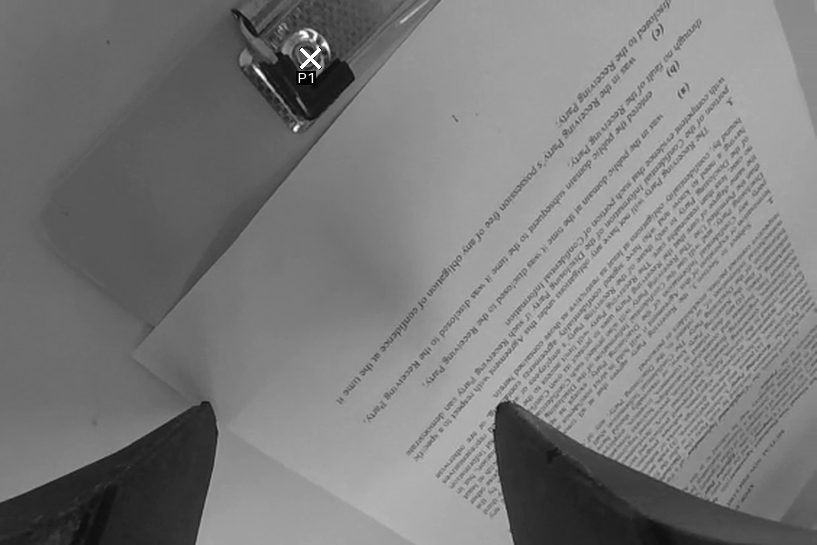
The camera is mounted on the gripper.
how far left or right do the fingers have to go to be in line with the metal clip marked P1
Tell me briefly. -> 0.8 centimeters left or so.
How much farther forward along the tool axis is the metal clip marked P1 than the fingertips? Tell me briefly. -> Around 5.1 centimeters to go.
